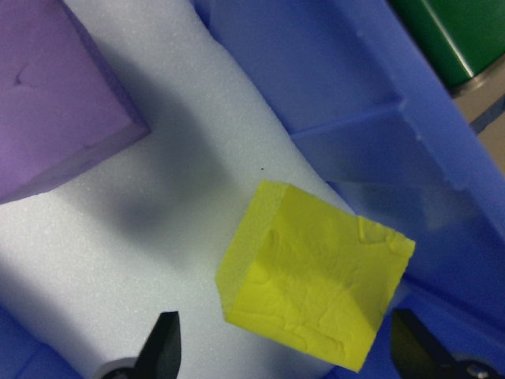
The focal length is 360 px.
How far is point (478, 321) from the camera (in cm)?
16.8
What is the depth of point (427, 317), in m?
0.200
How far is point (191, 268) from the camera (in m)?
0.196
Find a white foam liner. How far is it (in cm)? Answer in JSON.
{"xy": [158, 238], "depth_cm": 19.3}
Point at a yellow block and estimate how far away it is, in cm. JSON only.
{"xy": [316, 296], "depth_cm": 14.5}
